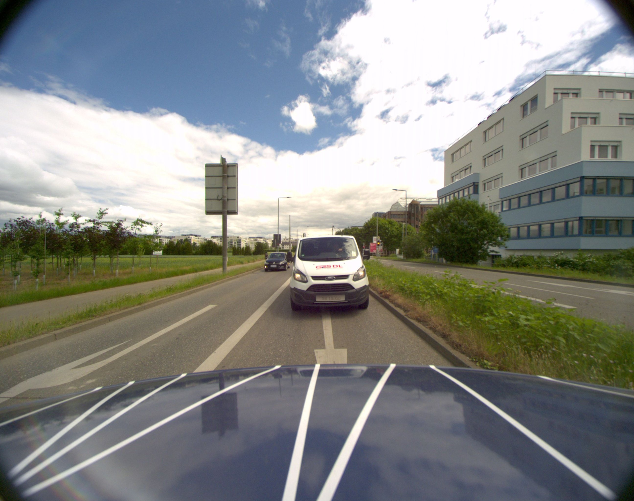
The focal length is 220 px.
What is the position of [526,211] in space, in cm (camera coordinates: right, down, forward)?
(2388, -474, 2554)

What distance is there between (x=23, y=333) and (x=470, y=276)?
16.6 meters

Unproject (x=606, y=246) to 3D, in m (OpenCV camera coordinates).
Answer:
(26.33, -0.60, 20.33)

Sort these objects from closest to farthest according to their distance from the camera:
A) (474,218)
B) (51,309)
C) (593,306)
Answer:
(593,306) < (51,309) < (474,218)

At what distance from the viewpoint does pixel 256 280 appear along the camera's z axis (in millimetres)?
12910

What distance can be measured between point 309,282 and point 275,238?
3235 centimetres

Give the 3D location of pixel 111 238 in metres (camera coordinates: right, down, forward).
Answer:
(-17.35, -1.19, 18.65)

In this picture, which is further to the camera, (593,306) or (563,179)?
(563,179)

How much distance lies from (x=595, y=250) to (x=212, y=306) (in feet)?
108

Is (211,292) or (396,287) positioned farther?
(211,292)

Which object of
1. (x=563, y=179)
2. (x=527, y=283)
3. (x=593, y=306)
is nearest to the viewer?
(x=593, y=306)

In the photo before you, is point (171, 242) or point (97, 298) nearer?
point (97, 298)

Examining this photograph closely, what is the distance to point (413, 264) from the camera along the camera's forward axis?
2329 cm

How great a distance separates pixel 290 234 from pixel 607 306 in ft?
186

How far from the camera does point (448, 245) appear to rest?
803 inches

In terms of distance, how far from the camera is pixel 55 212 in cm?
2134

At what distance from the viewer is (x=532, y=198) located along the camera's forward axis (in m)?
29.0

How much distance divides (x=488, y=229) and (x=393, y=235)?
58.3 metres

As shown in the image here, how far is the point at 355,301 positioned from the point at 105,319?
577 cm

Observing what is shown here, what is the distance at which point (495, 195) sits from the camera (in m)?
31.0

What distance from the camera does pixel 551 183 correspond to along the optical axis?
22.9m

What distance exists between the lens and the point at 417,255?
2883 centimetres

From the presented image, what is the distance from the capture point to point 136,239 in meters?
20.5
